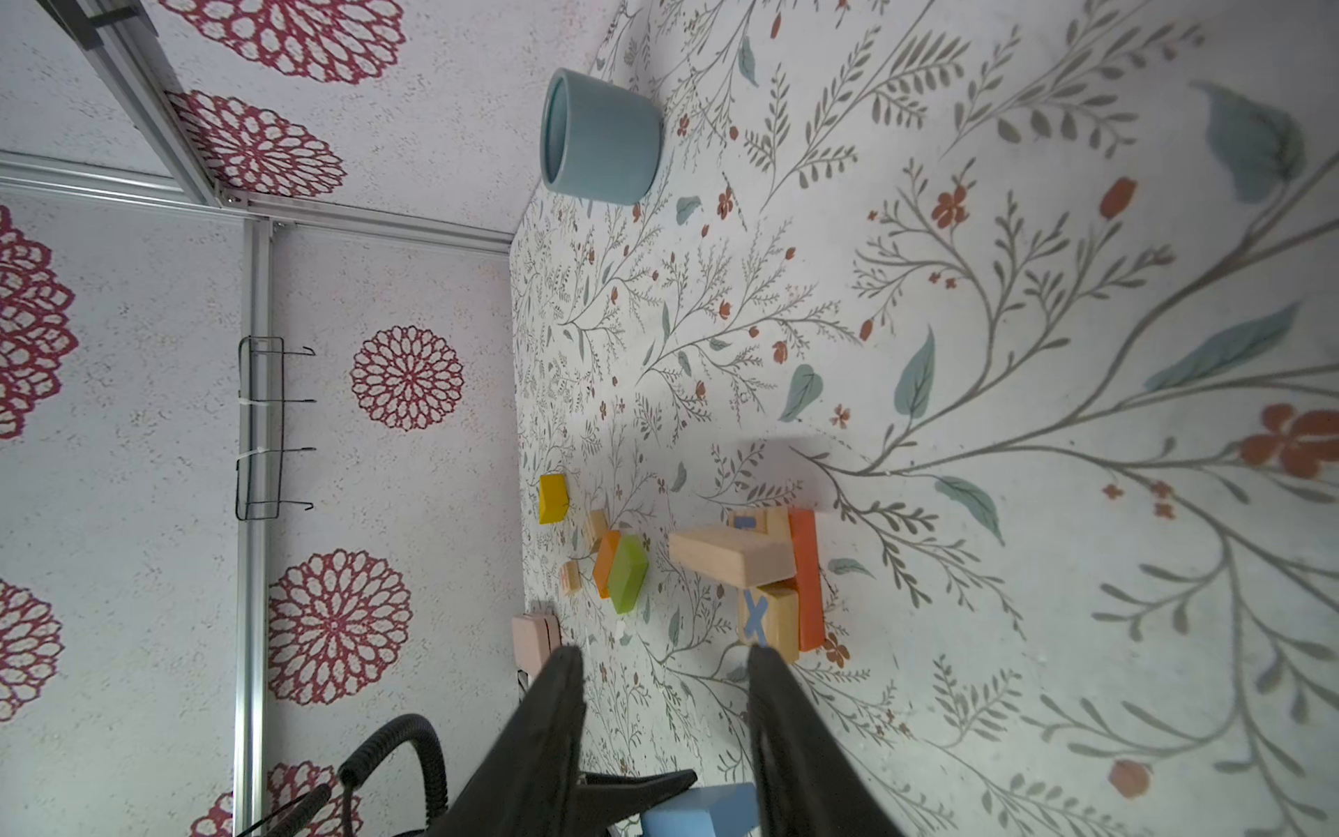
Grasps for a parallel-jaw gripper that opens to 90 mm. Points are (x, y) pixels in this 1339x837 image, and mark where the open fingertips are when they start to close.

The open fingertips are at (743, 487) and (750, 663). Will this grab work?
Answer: Yes

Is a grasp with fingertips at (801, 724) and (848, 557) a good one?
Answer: No

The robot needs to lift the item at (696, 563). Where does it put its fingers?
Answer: [[732, 487], [777, 661]]

